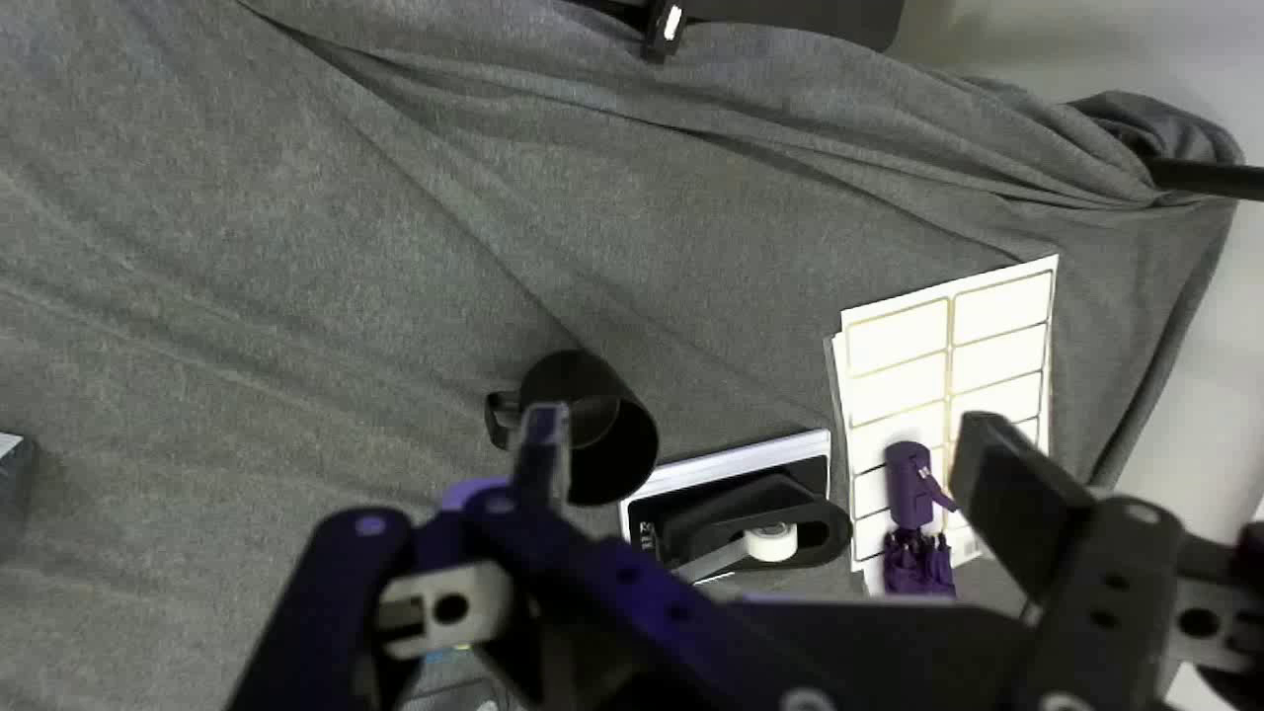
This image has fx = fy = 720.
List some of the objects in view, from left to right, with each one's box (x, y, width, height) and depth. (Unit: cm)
- black mug: [485, 351, 174, 155]; 51.5 cm
- white tape roll: [744, 523, 54, 40]; 55.4 cm
- purple plastic figurine: [884, 441, 73, 155]; 66.4 cm

